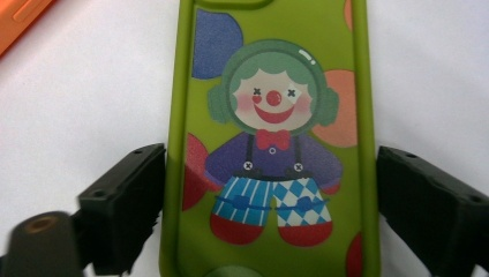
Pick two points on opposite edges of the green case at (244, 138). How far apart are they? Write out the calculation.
Physical span ~ 6.2 cm
Edges: (170, 138), (373, 138)
Span in pixels = 373 - 170 = 203 px
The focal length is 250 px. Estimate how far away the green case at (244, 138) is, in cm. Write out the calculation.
Depth = focal length * physical span / span in pixels = 250 * 6.2 / 203 = 7.6 cm
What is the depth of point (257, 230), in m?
0.070
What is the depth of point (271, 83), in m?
0.076
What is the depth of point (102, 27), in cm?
10.8
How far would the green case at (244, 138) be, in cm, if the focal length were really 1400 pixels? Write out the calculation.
Depth = focal length * physical span / span in pixels = 1400 * 6.2 / 203 = 42.8 cm
